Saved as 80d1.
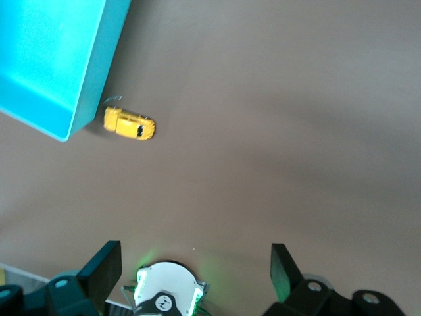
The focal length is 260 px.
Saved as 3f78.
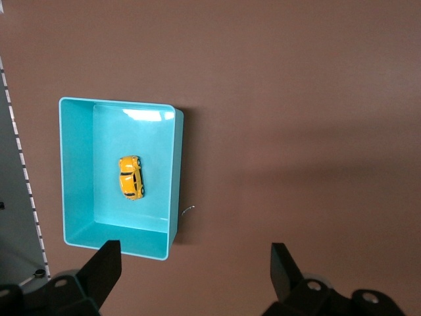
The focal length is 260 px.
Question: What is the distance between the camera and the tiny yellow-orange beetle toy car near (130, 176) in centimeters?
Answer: About 58.7 centimetres.

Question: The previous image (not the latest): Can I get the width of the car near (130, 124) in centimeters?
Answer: About 5.2 centimetres.

